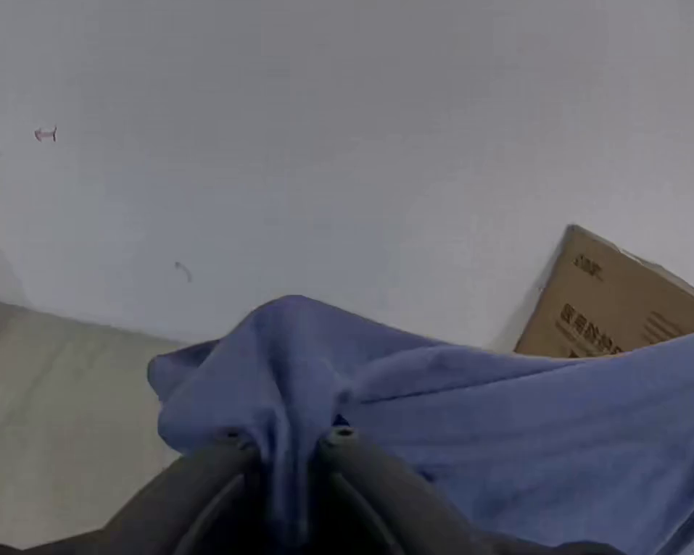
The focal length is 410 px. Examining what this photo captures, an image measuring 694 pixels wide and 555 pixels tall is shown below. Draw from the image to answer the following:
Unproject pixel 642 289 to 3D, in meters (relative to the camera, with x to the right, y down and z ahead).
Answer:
(0.674, 0.040, 0.798)

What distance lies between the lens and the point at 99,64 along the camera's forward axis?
59.0cm

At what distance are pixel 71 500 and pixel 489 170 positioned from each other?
0.996m

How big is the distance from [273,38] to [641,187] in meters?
1.120

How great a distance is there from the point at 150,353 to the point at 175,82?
548 millimetres

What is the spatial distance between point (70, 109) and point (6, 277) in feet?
1.368

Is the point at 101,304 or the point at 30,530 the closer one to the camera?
the point at 30,530

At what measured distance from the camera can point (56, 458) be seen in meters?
0.470

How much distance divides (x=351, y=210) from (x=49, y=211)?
62.9 cm

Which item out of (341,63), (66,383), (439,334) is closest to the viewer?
(66,383)

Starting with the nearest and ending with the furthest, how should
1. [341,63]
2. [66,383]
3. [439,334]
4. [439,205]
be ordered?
1. [66,383]
2. [341,63]
3. [439,205]
4. [439,334]

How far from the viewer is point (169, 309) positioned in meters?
0.835

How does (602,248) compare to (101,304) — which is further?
(602,248)

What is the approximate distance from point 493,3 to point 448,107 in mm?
261

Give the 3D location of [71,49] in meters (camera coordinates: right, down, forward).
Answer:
(-0.497, -0.419, 0.560)

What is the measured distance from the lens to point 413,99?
30.54 inches

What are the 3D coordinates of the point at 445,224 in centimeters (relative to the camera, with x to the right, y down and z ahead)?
(22.5, -11.8, 91.9)

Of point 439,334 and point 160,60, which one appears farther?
point 439,334

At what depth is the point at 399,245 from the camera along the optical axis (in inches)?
35.90

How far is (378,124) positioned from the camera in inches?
30.77

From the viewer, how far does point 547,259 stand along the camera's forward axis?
1051 mm

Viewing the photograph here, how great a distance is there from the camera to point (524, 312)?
1.111 metres

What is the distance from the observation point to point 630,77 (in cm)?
88.0
